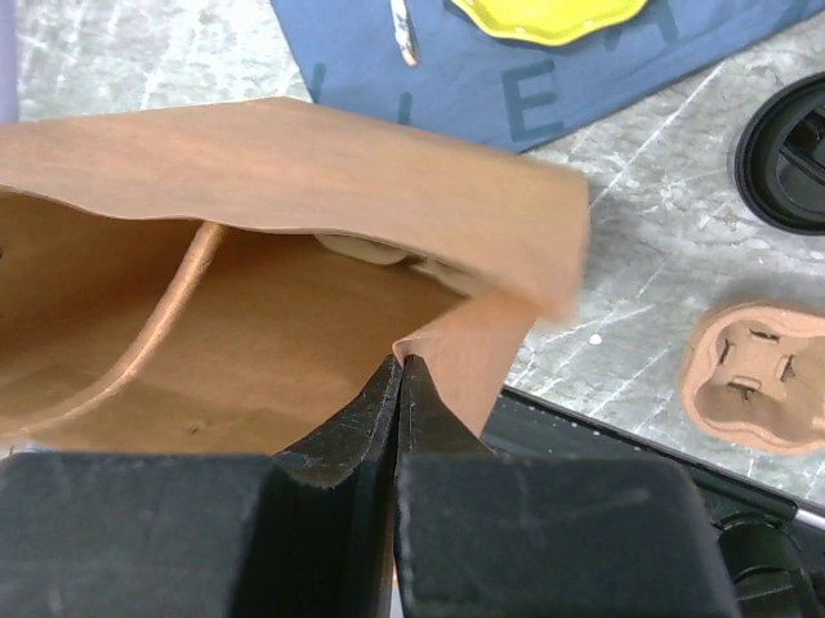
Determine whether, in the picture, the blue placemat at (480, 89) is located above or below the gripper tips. Above.
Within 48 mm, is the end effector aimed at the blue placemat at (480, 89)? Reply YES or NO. NO.
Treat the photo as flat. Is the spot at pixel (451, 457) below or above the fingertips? Below.
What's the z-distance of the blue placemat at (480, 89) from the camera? About 411 mm.
